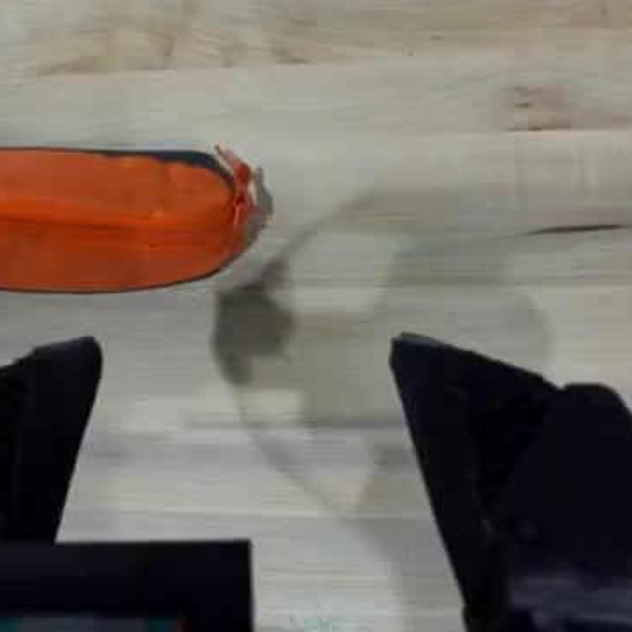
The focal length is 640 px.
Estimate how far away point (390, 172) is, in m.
0.386
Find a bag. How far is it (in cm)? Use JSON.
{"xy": [32, 220], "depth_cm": 32.0}
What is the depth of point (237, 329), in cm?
40.4
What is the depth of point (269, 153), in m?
0.393
